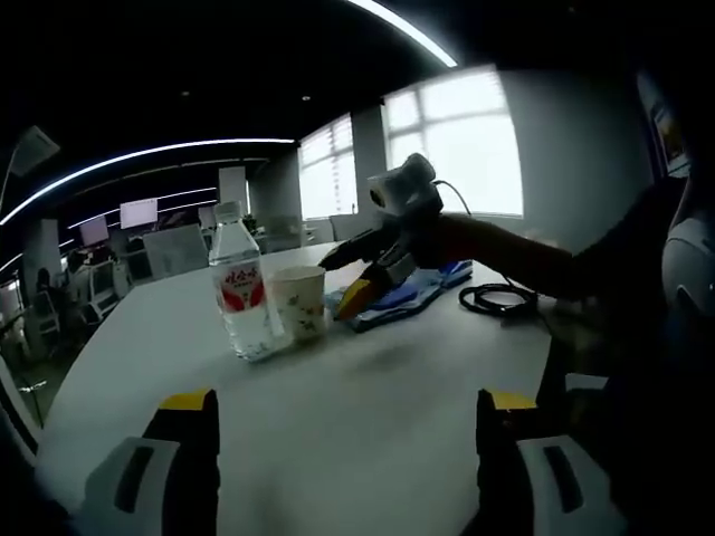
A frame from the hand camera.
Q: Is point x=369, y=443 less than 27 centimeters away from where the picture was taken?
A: Yes.
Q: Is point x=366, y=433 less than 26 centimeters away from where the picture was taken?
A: Yes.
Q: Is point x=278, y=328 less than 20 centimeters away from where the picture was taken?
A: No.
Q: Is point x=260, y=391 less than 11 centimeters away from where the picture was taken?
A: No.
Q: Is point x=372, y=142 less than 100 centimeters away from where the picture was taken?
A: No.
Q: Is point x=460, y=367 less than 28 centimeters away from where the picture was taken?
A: Yes.
